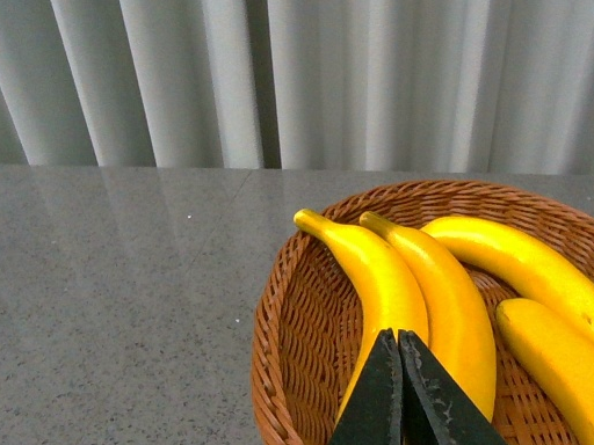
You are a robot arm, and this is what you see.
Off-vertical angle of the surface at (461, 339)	89°
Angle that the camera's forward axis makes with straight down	62°
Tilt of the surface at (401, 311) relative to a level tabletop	7°
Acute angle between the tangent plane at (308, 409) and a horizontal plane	61°
